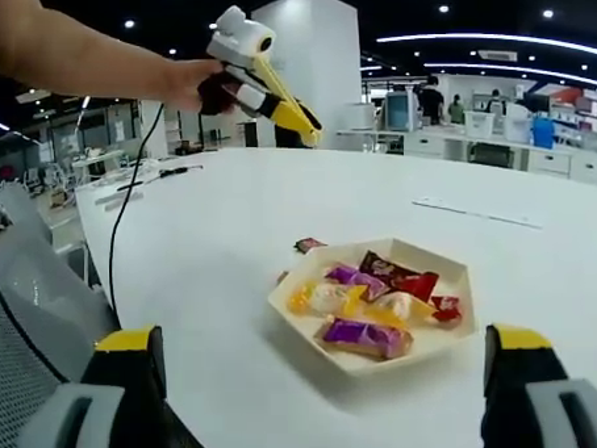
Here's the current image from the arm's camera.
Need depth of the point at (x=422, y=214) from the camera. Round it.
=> About 51 cm
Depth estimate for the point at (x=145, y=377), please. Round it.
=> About 7 cm
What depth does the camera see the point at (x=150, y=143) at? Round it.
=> About 513 cm
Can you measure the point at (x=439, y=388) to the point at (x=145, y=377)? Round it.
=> About 21 cm
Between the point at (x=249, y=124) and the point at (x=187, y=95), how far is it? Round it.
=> About 370 cm
